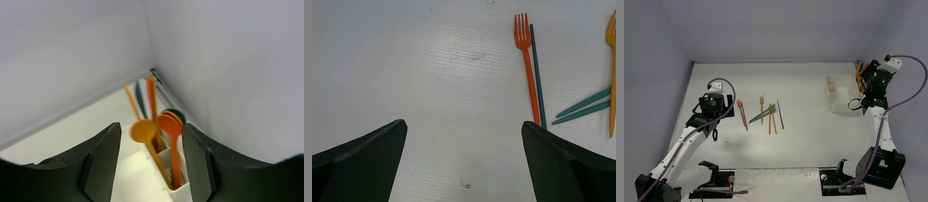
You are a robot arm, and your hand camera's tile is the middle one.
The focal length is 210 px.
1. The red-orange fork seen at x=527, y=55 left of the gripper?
No.
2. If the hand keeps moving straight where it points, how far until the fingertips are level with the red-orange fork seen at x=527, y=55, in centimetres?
15.9 cm.
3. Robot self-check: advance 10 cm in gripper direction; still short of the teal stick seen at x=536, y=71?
Yes.
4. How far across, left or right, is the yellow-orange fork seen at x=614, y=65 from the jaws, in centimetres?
Right: 20.5 cm.
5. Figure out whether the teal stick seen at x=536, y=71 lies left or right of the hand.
Right.
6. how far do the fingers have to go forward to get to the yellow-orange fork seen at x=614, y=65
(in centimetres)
14.2 cm.
